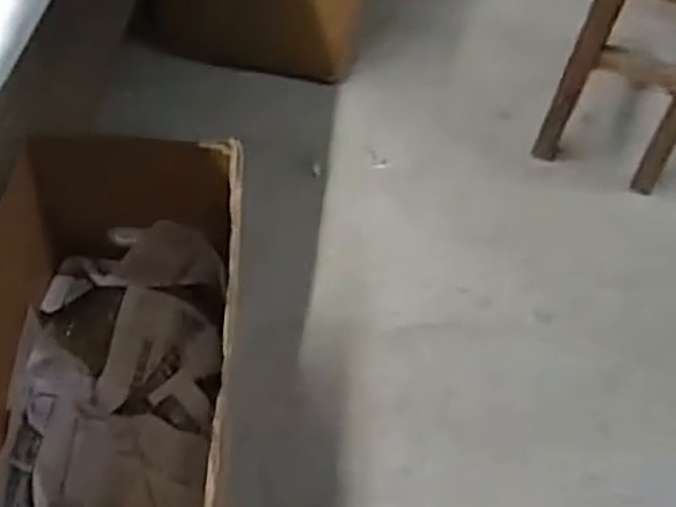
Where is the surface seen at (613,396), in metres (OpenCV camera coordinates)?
(0.415, 0.231, 1.371)

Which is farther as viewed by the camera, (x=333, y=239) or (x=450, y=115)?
(x=450, y=115)

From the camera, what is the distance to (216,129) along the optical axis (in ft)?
5.226

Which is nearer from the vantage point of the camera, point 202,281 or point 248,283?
point 202,281

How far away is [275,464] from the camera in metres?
1.191

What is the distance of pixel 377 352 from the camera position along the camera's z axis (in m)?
1.388

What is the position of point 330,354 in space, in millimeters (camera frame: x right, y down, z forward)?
(-20, 172, 1360)

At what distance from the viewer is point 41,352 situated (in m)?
1.092

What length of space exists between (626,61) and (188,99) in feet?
2.717

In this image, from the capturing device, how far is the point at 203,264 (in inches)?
47.79

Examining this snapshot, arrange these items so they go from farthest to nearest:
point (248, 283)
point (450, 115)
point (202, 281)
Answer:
point (450, 115) → point (248, 283) → point (202, 281)

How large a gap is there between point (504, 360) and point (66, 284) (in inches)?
28.82

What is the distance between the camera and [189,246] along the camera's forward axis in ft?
3.949

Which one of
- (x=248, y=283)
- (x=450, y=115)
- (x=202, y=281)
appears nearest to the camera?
(x=202, y=281)

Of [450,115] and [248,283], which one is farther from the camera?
[450,115]

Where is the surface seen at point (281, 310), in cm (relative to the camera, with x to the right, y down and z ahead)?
(-10.3, 10.0, 138.7)

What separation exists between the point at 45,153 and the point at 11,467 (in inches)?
25.74

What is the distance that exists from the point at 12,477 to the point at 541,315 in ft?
2.983

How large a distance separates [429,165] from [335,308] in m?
0.376

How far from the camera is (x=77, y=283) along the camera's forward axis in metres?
1.137

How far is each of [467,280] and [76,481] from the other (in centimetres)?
77.6

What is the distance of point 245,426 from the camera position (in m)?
1.206

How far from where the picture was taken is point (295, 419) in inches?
49.14
